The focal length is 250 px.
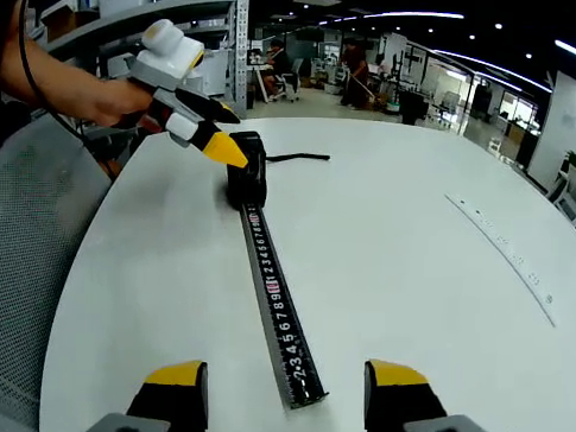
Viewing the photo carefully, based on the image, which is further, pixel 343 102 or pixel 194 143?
pixel 343 102

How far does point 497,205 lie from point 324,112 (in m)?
3.743

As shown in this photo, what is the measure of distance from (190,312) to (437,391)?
213 mm

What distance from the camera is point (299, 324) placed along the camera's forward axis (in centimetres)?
17.2

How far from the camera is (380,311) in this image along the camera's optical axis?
0.642ft

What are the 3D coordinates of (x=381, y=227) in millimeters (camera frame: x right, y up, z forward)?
(115, -12, 292)

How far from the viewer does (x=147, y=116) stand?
0.258 meters

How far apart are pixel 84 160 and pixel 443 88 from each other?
6.314 meters

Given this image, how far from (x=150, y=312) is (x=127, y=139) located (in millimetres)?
1754

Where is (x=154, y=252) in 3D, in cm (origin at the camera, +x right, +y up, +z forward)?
(-14.3, -3.6, 24.1)

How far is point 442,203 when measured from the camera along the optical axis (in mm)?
353

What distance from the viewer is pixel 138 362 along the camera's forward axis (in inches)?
5.63

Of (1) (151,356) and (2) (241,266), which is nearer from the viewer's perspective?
(1) (151,356)

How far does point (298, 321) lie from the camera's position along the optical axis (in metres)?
0.174

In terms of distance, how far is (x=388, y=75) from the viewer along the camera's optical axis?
4406 millimetres

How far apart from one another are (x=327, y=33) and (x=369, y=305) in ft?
20.781

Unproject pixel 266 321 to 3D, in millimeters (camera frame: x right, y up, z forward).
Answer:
(-17, -80, 180)

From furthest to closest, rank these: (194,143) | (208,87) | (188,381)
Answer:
(208,87) > (194,143) > (188,381)

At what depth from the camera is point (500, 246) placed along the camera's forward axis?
0.278 m

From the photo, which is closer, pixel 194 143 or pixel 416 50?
pixel 194 143

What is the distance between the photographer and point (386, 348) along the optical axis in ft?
0.548

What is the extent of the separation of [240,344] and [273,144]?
0.402 m

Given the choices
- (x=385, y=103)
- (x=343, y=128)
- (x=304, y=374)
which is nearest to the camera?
(x=304, y=374)
